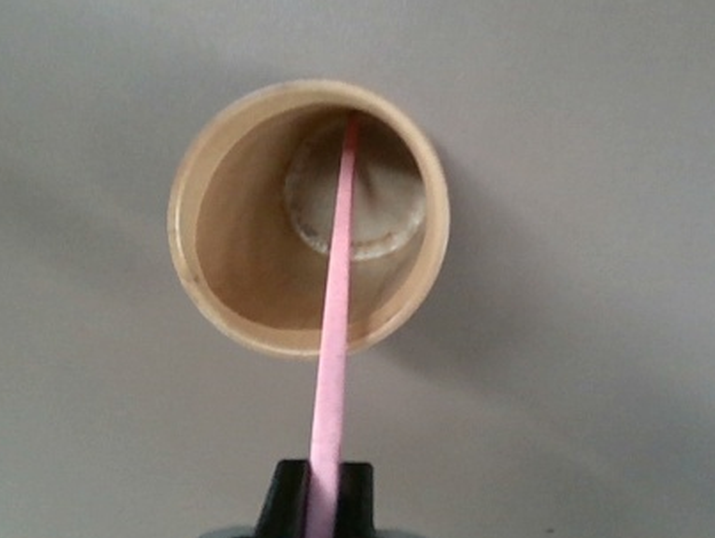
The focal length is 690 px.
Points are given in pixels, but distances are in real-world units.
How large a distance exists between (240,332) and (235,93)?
0.15 m

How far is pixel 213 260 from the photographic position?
21.5 centimetres

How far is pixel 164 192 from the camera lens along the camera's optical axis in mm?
333

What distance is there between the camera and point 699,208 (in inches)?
11.97

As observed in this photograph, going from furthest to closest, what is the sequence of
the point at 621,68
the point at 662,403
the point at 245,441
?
the point at 245,441 → the point at 662,403 → the point at 621,68

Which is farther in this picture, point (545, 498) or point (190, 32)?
point (545, 498)

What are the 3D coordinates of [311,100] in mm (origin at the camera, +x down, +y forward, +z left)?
(-50, 202, 14)

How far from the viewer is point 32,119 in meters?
0.33

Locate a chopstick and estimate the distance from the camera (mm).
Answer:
(332, 359), 174 mm

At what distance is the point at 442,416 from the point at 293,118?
0.17 m

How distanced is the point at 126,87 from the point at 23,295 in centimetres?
12.0

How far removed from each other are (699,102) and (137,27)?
0.26 metres

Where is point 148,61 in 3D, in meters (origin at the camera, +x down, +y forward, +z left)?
(-0.097, 0.322, 0.098)

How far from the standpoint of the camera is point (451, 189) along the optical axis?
316 mm

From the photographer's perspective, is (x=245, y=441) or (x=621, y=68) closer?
(x=621, y=68)

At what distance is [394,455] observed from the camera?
1.134 feet

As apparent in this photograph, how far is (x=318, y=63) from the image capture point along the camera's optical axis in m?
0.31

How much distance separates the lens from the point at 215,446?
0.36 metres
